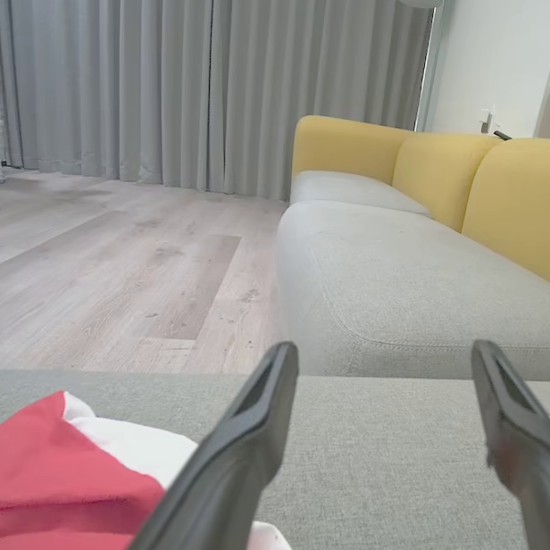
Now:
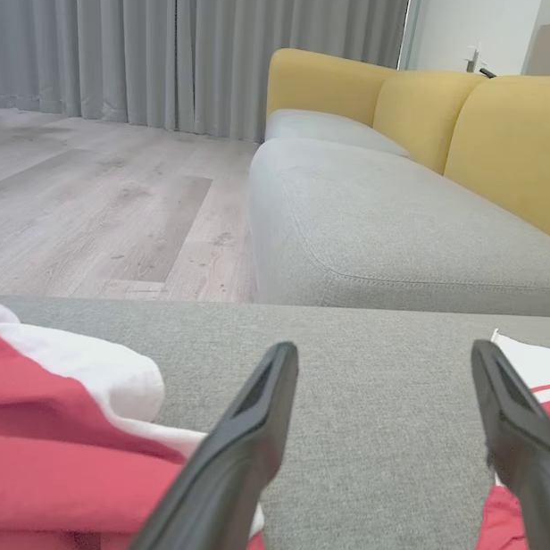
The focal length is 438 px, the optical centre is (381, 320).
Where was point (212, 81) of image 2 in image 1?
[242, 145]
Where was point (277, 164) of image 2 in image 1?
[304, 229]
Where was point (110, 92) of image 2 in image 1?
[147, 157]
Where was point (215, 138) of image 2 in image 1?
[243, 197]
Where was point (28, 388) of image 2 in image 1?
[112, 486]
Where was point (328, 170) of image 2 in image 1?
[352, 233]
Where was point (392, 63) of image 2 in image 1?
[410, 124]
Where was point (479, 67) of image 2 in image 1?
[494, 129]
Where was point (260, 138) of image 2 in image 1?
[286, 197]
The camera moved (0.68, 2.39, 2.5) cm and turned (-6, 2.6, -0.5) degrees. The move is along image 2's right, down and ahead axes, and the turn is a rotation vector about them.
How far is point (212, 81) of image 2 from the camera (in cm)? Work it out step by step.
Same point in image 1: (242, 145)
Lens distortion: small
Corrected for the turn = (242, 145) rotated by (6, -2.6, 0.5) degrees = (214, 84)
Shift in y = 84 - 81 = 3 px, too small to triangulate
Depth ≈ 306.1 cm
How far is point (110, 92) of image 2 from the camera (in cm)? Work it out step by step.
Same point in image 1: (147, 157)
Lens distortion: too large to triangulate
Depth ≈ 292.8 cm
